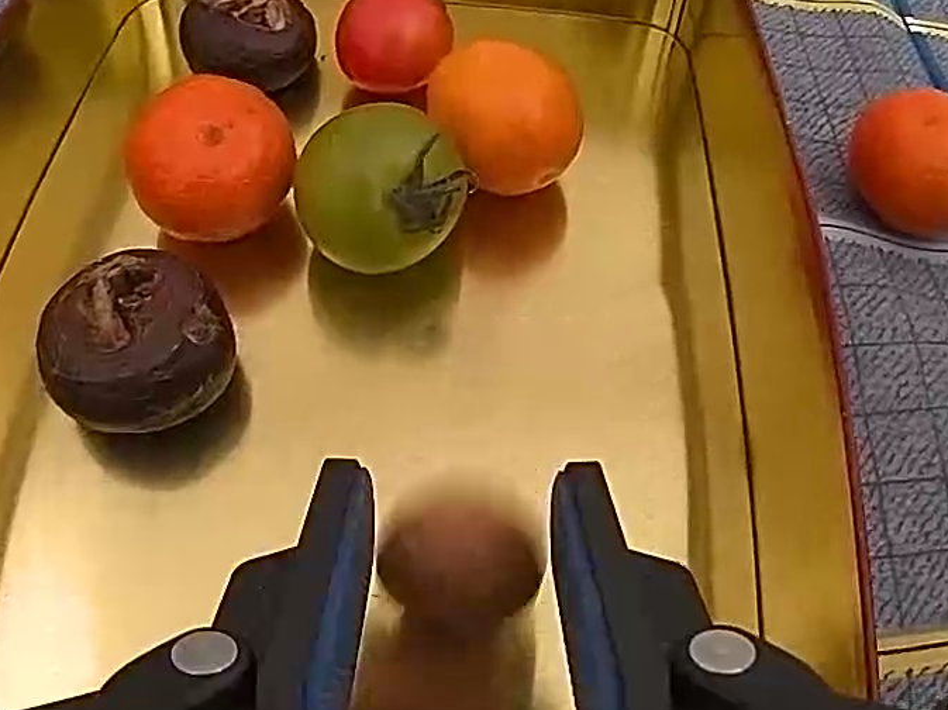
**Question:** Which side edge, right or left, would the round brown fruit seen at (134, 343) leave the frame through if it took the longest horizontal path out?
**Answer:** Right.

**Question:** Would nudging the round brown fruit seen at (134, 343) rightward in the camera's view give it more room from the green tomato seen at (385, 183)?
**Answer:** No.

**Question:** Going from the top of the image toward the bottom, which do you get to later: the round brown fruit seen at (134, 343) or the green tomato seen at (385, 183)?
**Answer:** The round brown fruit.

